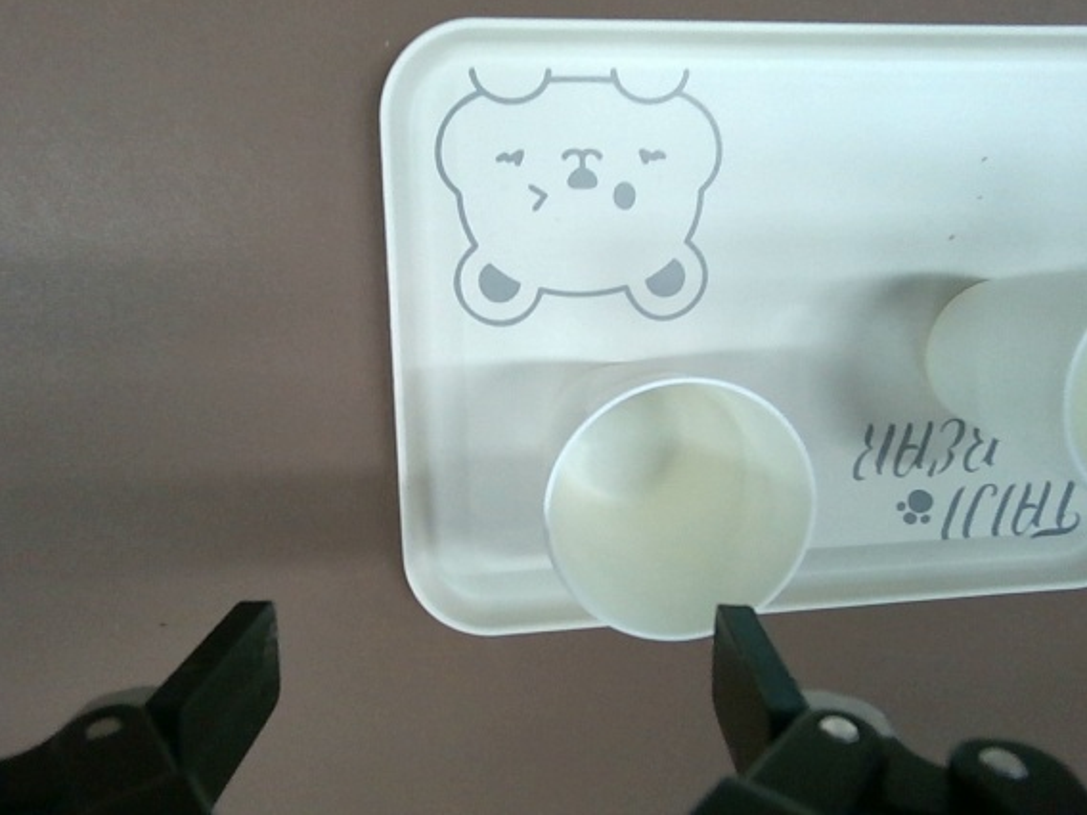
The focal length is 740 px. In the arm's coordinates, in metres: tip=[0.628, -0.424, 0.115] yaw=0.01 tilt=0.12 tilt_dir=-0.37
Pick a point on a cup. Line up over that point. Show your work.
Cup: at (1036, 356)
Going straight down, the gripper lands at: (479, 488)
Offset right in the image ≈ 0.175 m
Offset up in the image ≈ 0.051 m
Image right, in the arm's axes = (cos(yaw), sin(yaw)) = (cos(0.01), sin(0.01)) = (1.000, 0.010)
Image up, in the arm's axes = (-sin(yaw), cos(yaw)) = (-0.010, 1.000)
Move = offset right · image right + offset up · image up = 0.175 · (1.000, 0.010) + 0.051 · (-0.010, 1.000) = (0.174, 0.053) m
Goal = tip + move = (0.628, -0.424) + (0.174, 0.053) = (0.802, -0.371) m
Length of the move = √(0.174² + 0.053²) = 0.182 m
Lined up already (within 0.02 m)? 0.182 ≥ 0.02, so no
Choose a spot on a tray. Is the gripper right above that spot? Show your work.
Tray: at (747, 203)
Going straight down, the gripper lands at: (479, 488)
Offset right in the image ≈ 0.102 m
Offset up in the image ≈ 0.104 m
Image right, in the arm's axes = (cos(yaw), sin(yaw)) = (cos(0.01), sin(0.01)) = (1.000, 0.010)
Image up, in the arm's axes = (-sin(yaw), cos(yaw)) = (-0.010, 1.000)
Move = offset right · image right + offset up · image up = 0.102 · (1.000, 0.010) + 0.104 · (-0.010, 1.000) = (0.101, 0.105) m
Goal = tip + move = (0.628, -0.424) + (0.101, 0.105) = (0.729, -0.319) m
Length of the move = √(0.101² + 0.105²) = 0.146 m
Lined up (within 0.02 m)? 0.146 ≥ 0.02, so no
